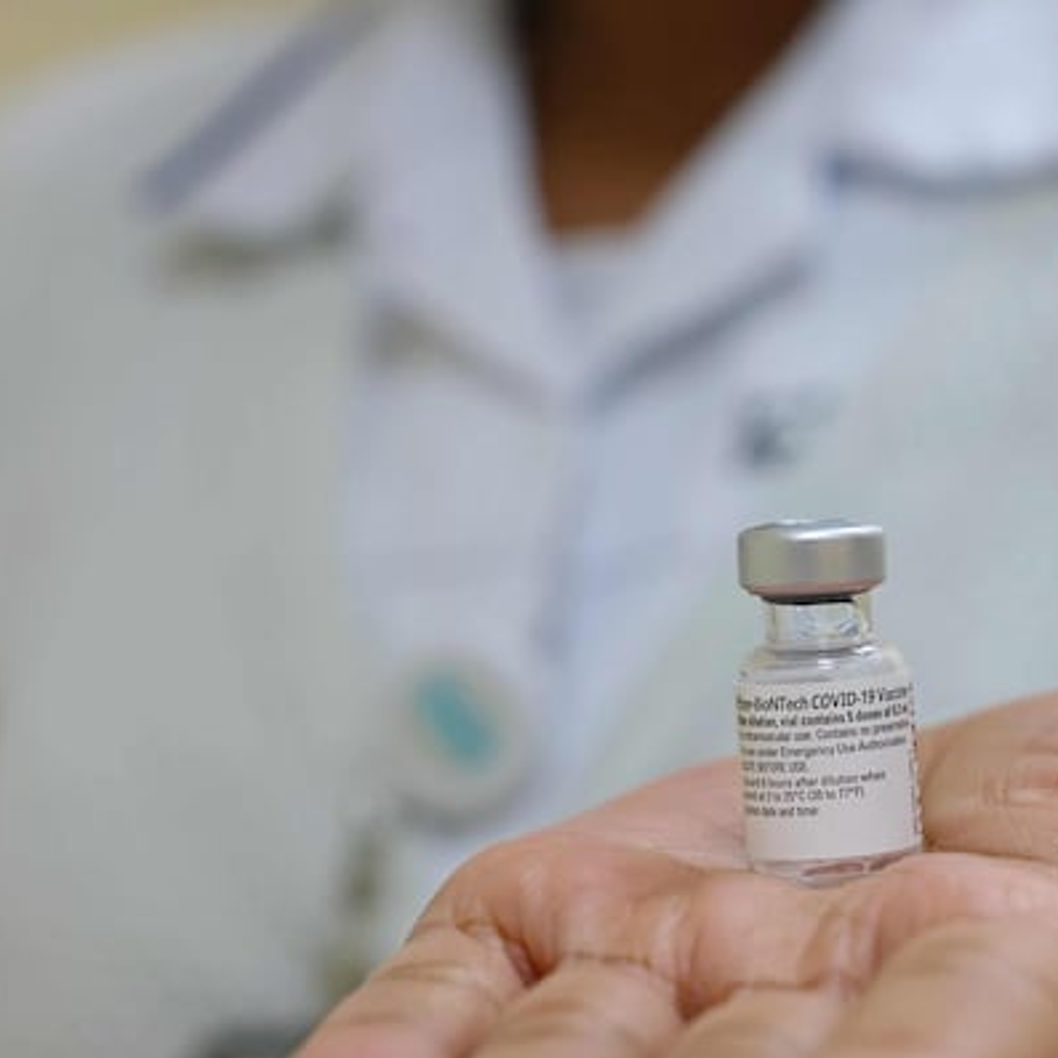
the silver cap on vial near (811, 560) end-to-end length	14 millimetres.
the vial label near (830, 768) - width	17 millimetres.
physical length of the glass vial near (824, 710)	34 millimetres.
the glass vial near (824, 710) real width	17 millimetres.
